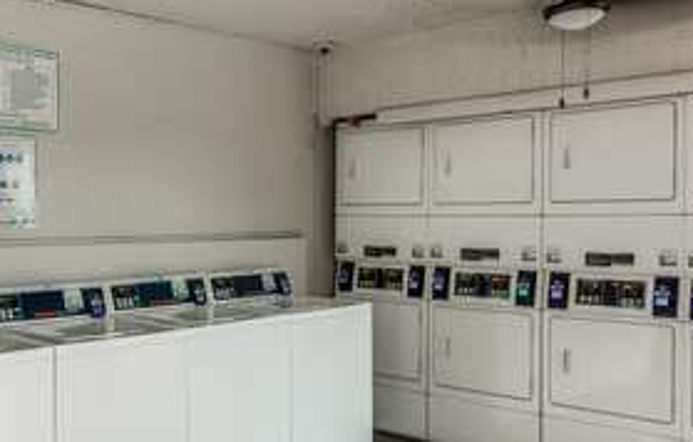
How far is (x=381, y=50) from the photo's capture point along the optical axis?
4.83 metres

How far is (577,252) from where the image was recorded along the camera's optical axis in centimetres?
424

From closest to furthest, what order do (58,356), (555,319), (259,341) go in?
(58,356)
(259,341)
(555,319)

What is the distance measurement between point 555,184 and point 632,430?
1223mm

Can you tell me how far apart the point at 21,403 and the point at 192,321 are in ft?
3.16

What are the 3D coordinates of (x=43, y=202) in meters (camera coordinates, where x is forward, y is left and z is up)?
(3.48, 1.39, 0.09)

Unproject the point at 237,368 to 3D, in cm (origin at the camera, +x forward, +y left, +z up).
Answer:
(340, 48, -64)

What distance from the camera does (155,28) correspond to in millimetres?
4048

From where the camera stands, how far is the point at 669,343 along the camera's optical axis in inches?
157

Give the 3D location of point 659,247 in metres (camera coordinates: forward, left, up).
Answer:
(4.04, -1.40, -0.12)

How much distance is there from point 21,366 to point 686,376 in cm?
295

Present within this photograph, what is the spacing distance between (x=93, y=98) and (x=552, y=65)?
230 cm

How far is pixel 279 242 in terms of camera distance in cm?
480

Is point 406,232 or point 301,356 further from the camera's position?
point 406,232

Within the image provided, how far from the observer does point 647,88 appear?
4018 mm

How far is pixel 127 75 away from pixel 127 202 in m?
0.64

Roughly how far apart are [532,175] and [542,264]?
0.46 metres

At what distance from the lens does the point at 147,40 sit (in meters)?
4.01

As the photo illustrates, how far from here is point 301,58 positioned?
16.4 ft

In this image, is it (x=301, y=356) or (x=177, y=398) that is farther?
(x=301, y=356)

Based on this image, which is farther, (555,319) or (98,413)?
(555,319)

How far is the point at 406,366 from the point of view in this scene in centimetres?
474

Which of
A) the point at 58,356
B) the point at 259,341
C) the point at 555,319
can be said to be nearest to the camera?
the point at 58,356
